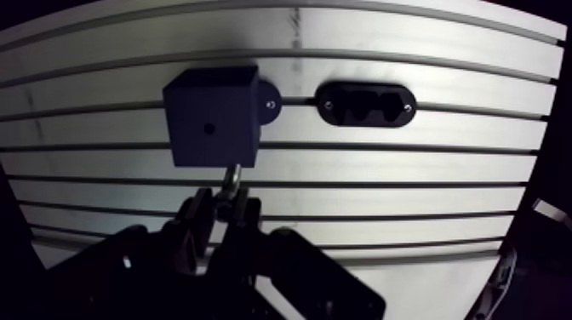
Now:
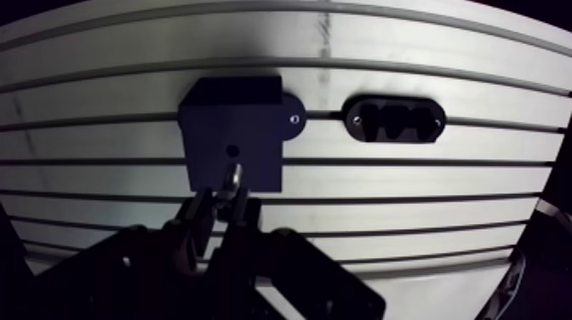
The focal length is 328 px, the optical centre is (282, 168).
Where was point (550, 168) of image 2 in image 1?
[535, 157]
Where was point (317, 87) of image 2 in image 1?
[291, 75]
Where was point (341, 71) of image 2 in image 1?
[313, 60]
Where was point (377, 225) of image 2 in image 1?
[357, 210]
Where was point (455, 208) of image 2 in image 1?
[436, 195]
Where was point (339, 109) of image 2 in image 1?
[312, 95]
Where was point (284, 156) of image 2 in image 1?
[261, 140]
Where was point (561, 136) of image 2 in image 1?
[544, 124]
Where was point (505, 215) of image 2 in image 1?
[490, 205]
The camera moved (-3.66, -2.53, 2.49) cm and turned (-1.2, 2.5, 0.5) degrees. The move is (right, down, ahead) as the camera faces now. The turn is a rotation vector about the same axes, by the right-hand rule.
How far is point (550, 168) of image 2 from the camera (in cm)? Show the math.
Match in image 1: (535, 157)
Lens distortion: too large to triangulate
Estimated depth ≈ 33.1 cm
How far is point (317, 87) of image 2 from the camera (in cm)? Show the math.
Match in image 1: (291, 75)
Lens distortion: small
Without the rotation = (291, 75) rotated by (1.2, -2.5, -0.5) degrees = (276, 68)
Parallax in x = 276 - 317 = -41 px
Pixels from centre = 276 - 282 = -6 px
Depth = (focal length · move right - pixels from centre · move ahead) / parallax = (328 · (-3.66) - (-6) · 2.49) / (-41) = (-1200.48 - (-14.94)) / (-41) = -1185.54 / (-41) = 28.9 cm
